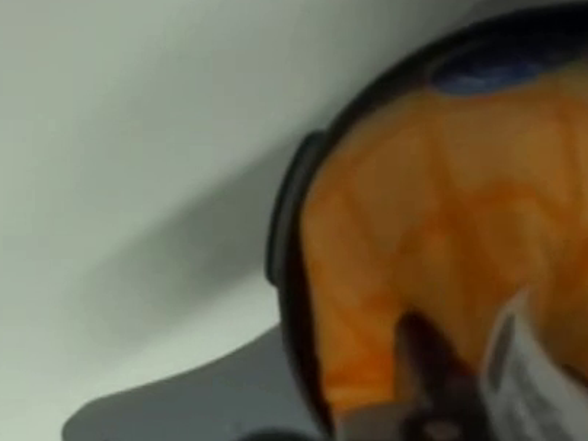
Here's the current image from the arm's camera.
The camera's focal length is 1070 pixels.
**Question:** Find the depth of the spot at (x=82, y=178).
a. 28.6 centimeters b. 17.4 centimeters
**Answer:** a.

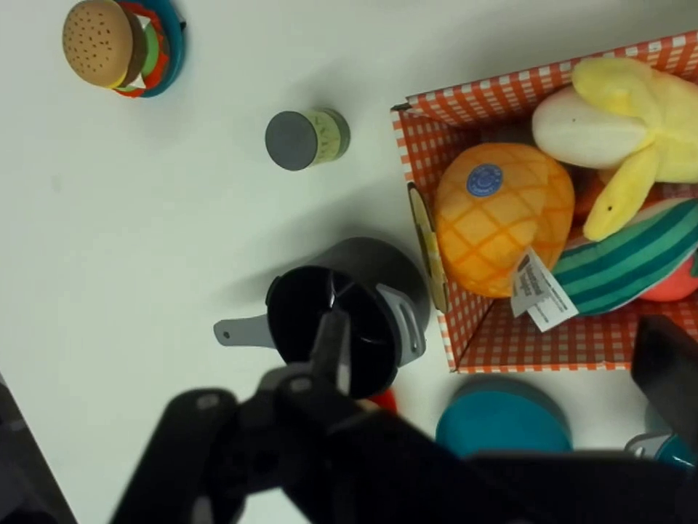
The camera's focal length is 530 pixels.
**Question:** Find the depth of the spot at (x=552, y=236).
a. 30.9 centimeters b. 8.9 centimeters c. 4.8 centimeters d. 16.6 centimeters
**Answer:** a.

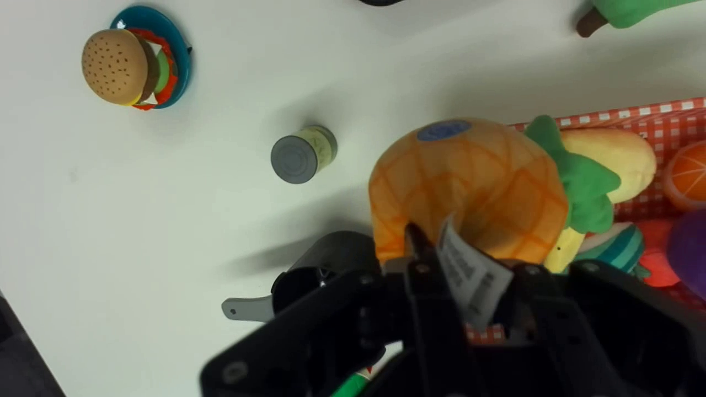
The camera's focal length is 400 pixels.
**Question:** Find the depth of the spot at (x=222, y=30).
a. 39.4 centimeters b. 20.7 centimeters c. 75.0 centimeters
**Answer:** a.

